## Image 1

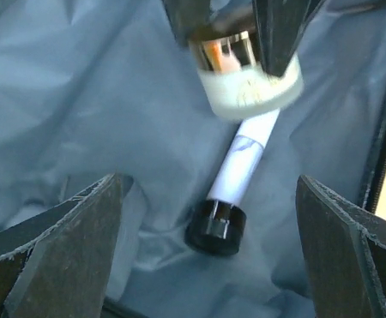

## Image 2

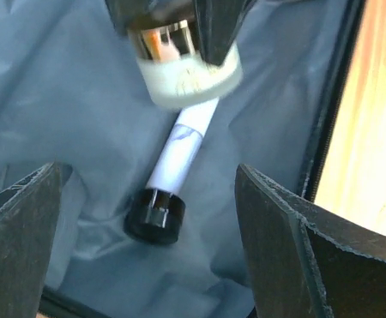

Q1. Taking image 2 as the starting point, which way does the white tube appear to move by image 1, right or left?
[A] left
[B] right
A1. [B]

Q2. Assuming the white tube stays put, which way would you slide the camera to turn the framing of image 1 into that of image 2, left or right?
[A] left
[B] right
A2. [B]

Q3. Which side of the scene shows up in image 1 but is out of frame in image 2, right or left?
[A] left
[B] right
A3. [A]

